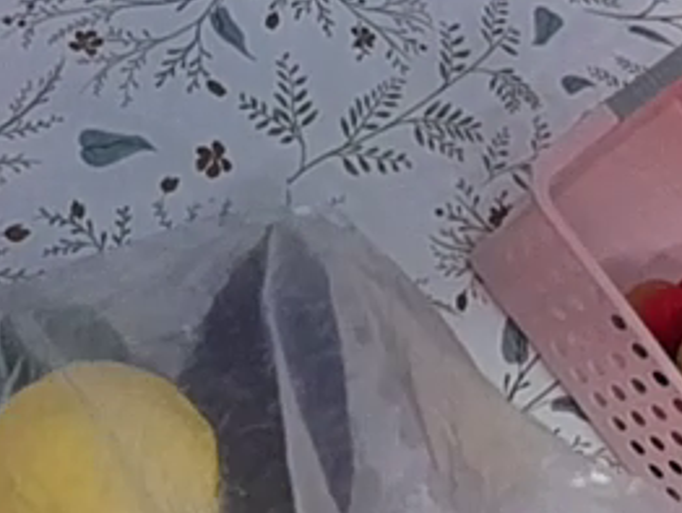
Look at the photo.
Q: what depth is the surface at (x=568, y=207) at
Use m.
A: ~0.443 m
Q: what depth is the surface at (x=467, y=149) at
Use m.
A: ~0.438 m
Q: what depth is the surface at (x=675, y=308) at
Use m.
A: ~0.403 m
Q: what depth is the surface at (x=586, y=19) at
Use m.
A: ~0.501 m
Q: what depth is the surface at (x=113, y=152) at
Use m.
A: ~0.375 m
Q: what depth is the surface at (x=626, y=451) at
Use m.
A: ~0.389 m
